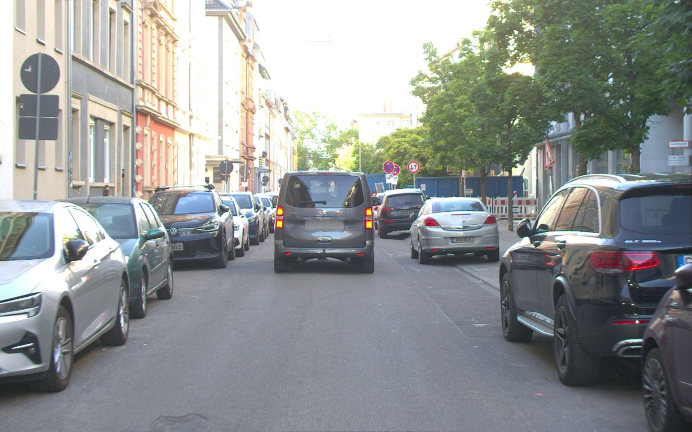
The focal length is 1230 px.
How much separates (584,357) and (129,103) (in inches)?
1197

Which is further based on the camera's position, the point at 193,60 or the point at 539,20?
the point at 193,60

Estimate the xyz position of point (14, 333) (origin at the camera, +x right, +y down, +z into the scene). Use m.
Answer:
(-2.29, 0.85, 8.61)

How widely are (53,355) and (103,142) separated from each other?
26798mm

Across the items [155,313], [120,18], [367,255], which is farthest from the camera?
[120,18]

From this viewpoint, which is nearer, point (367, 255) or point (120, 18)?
point (367, 255)

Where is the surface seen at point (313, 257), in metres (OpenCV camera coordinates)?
(-0.54, 0.81, 21.73)

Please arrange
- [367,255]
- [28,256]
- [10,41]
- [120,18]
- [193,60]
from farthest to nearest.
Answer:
[193,60] > [120,18] > [10,41] > [367,255] > [28,256]

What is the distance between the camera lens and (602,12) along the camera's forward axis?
77.3ft

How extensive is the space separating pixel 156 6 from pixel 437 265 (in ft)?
64.7

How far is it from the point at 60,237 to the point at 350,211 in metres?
11.8

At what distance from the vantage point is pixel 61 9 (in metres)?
28.3

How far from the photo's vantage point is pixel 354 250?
21844 millimetres

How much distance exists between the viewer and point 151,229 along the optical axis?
15.6m

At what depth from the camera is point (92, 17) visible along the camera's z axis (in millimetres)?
32485

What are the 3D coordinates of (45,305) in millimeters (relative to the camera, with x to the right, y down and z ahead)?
(-2162, 674, 8953)

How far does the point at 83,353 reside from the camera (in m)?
9.94

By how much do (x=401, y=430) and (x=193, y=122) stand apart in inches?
1850

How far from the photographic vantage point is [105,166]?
35.2m

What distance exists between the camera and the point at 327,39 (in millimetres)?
47537

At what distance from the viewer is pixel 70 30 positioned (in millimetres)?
29530

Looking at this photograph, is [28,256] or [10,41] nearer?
[28,256]

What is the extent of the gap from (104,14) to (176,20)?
14.8 metres
